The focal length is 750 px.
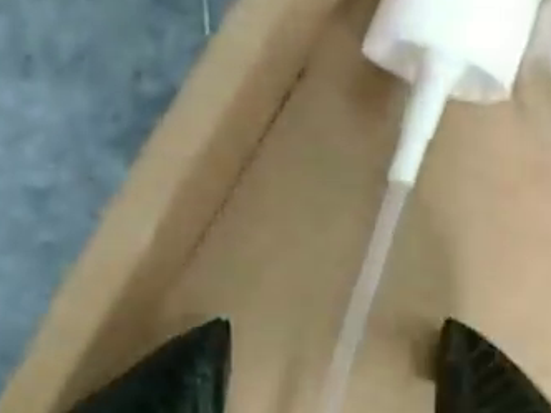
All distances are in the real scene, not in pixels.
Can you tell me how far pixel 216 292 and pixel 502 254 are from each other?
0.156 ft

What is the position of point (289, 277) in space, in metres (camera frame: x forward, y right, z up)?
(0.123, 0.002, -0.012)

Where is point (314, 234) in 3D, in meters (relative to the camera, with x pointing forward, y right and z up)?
(0.123, 0.006, -0.005)

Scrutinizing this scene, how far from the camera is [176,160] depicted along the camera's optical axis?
8.7 centimetres

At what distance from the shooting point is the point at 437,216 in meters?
0.122

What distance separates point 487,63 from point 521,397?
46mm

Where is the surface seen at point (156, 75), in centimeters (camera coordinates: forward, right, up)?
(12.4, -1.9, 2.2)

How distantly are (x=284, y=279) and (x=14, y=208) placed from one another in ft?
0.152

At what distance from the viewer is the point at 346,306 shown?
4.85 inches

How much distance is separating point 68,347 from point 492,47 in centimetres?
6.7

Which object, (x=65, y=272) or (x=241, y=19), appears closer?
(x=241, y=19)

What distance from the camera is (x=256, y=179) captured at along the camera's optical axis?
12.3cm

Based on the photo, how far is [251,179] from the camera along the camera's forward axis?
12.3cm

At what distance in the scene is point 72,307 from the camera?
89 millimetres

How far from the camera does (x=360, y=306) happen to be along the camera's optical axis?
0.404 ft

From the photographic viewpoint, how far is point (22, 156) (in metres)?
0.125

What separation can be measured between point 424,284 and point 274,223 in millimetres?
27

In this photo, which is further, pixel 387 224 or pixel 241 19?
pixel 387 224

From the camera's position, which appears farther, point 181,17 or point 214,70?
point 181,17

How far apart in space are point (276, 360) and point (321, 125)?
40 millimetres

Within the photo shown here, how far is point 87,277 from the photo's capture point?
8.8 centimetres
